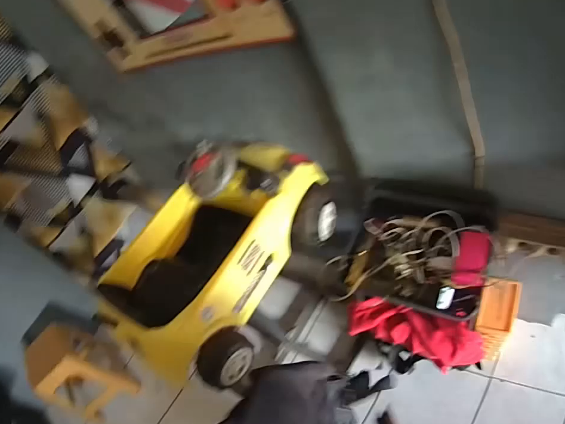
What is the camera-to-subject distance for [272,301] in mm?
1538

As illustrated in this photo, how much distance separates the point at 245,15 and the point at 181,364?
2.495 feet

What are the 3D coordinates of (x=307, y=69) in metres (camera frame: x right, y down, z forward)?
(0.065, -0.309, 0.768)

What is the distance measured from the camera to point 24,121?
133.4 centimetres

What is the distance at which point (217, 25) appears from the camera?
29.39 inches

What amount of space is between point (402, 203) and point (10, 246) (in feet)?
5.061

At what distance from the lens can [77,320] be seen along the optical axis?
5.296ft

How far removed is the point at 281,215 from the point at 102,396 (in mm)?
1401

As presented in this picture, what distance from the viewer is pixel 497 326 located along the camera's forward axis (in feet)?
3.219

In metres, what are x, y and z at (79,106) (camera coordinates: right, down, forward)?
(-0.972, -0.516, 1.530)

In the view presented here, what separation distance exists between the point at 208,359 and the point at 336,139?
0.611 meters

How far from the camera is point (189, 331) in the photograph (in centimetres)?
71.6

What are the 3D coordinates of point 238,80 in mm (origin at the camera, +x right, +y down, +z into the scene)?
(-108, -349, 928)

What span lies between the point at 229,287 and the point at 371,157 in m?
0.462

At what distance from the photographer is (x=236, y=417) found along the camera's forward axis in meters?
0.245

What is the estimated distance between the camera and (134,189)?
194.2 cm

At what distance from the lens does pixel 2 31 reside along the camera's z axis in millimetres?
1116
